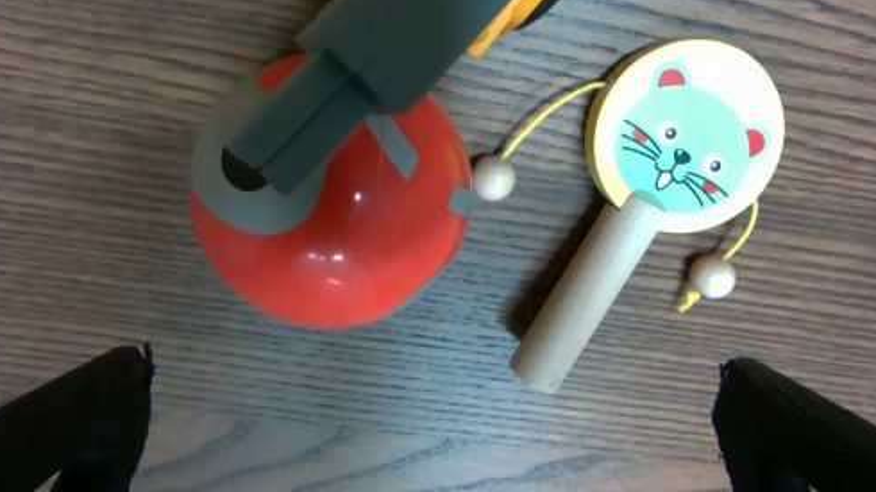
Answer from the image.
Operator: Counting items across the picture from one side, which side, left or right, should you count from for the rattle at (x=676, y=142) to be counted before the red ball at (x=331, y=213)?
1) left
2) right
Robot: 2
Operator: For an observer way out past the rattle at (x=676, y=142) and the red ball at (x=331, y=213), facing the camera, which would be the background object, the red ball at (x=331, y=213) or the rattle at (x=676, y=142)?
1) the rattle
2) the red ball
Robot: 2
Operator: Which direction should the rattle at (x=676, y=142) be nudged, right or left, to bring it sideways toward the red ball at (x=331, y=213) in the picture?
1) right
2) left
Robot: 2
